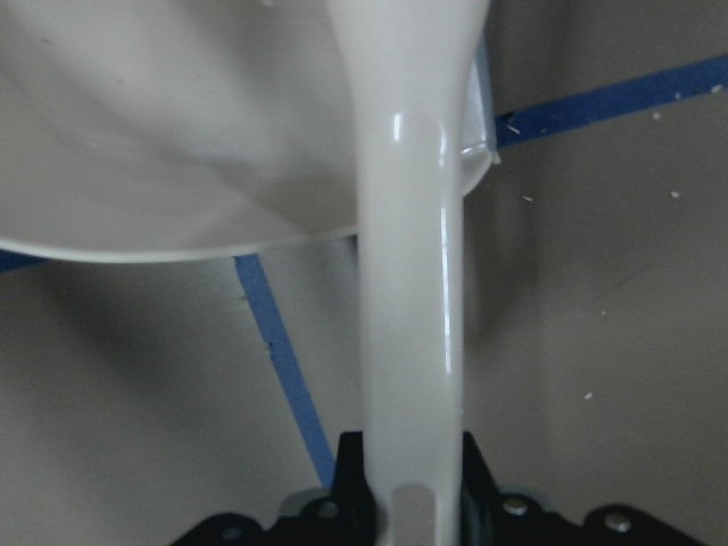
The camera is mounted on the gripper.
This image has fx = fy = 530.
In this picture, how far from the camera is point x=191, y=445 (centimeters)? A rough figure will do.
approximately 23 centimeters

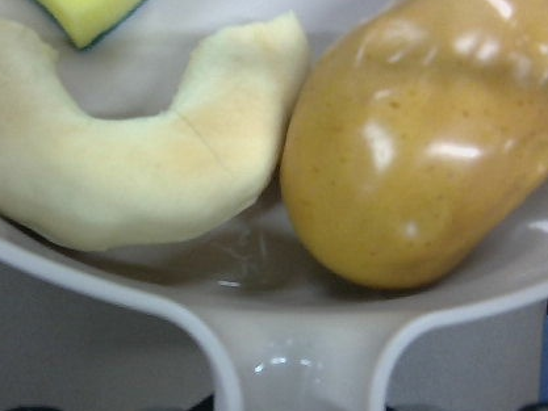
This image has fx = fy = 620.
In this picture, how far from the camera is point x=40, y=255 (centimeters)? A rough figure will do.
approximately 13 centimeters

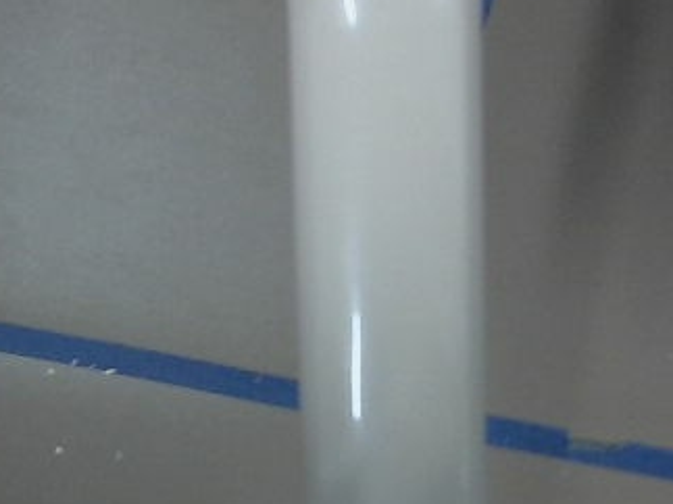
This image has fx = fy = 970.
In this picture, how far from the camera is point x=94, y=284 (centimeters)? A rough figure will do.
approximately 28 centimeters

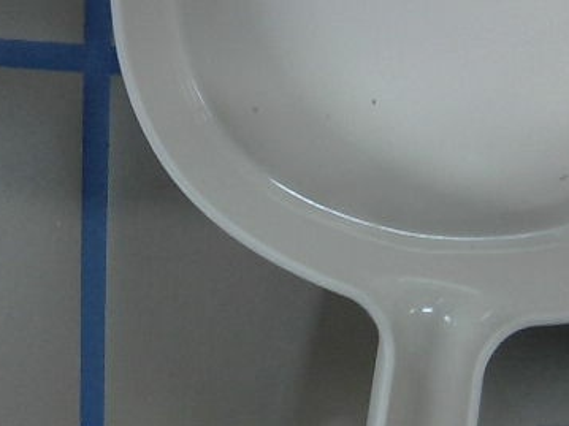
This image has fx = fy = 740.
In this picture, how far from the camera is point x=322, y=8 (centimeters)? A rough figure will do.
approximately 26 centimeters

